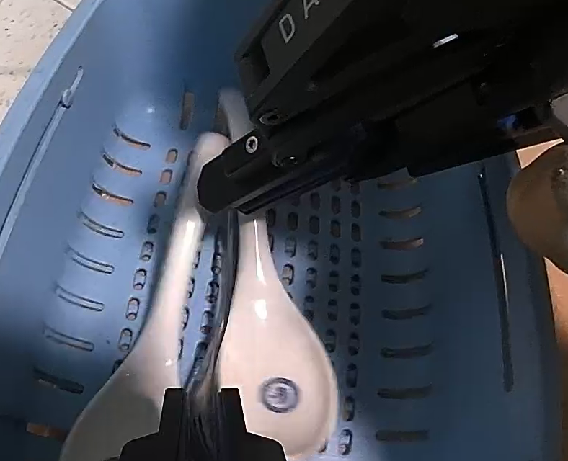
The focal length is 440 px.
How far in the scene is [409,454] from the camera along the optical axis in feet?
0.51

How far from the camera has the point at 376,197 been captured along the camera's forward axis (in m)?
0.22

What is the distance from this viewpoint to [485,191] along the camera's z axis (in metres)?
0.16

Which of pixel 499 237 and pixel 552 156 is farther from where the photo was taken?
pixel 499 237

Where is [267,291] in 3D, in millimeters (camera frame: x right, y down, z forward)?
(-6, 23, 166)

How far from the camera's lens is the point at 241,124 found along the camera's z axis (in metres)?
0.19

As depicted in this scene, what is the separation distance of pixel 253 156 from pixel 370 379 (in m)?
0.10

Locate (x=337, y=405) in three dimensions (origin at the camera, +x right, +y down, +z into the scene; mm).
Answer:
(24, 70, 169)

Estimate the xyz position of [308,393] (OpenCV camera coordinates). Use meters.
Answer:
(0.010, 0.060, 0.155)

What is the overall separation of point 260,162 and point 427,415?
0.12 metres

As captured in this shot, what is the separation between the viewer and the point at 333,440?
161mm

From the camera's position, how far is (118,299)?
0.572 ft

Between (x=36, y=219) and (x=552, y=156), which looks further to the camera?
(x=36, y=219)

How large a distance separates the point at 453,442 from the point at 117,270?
0.15 metres

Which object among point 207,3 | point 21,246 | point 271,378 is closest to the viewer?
point 21,246

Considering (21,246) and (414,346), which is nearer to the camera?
(21,246)

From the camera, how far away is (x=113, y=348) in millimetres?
163

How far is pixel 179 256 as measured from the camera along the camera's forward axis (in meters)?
0.17

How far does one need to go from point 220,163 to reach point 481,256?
4.04 inches

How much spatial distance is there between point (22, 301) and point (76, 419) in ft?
0.17

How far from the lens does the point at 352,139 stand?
0.403 ft

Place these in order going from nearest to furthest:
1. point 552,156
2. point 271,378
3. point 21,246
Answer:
point 552,156 → point 21,246 → point 271,378

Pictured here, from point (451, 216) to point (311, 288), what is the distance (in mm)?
71
